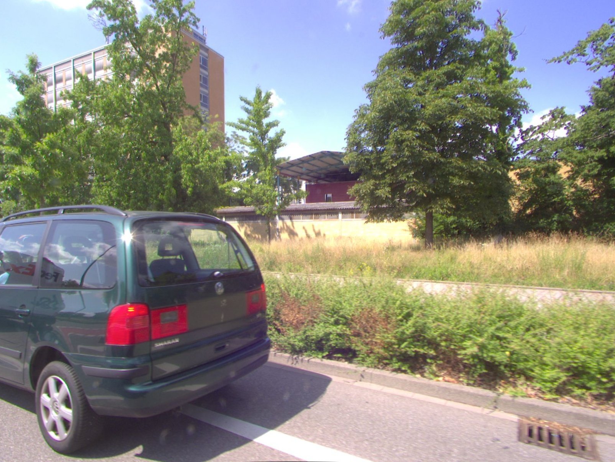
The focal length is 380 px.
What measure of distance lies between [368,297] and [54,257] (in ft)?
10.8

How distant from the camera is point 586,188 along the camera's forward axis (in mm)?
19878

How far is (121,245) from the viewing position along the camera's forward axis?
2.50 metres

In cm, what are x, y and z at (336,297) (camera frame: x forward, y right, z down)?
(491, 37, 83)

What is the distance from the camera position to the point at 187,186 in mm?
20290

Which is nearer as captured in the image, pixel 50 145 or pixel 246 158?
pixel 50 145

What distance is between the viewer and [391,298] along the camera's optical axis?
4.46 meters

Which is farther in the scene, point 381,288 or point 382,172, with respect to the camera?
point 382,172

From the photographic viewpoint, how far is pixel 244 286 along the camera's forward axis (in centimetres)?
323

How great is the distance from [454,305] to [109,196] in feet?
70.0

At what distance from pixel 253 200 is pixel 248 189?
83 centimetres

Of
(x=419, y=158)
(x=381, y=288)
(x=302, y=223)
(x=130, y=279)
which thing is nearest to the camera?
(x=130, y=279)

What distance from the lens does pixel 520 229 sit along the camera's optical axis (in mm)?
20493

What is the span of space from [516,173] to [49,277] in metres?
21.0

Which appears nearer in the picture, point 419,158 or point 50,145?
point 50,145

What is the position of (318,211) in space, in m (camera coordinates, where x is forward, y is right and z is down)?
(28.57, 0.80, -1.37)

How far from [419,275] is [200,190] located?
50.6 ft

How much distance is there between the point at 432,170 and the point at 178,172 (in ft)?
56.6

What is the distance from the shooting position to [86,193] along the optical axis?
76.3 ft

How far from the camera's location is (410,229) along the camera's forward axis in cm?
2580

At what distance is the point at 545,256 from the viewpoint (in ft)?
35.1

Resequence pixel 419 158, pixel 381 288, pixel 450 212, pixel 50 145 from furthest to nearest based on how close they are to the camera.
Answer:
1. pixel 450 212
2. pixel 419 158
3. pixel 50 145
4. pixel 381 288

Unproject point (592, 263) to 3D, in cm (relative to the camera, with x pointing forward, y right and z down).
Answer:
(1032, 749, 82)
